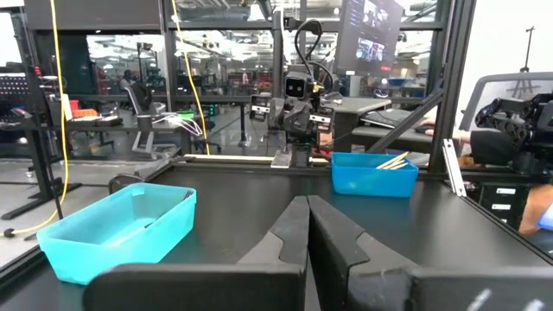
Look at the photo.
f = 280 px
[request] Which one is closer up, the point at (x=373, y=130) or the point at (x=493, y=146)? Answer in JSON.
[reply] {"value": "point at (x=493, y=146)"}
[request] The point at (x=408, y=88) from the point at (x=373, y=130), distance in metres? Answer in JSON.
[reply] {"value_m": 2.86}
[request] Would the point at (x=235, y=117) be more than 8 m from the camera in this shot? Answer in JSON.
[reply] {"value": false}
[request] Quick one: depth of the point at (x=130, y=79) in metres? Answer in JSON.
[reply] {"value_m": 3.29}
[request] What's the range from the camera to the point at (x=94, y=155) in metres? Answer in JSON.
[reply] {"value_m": 3.53}
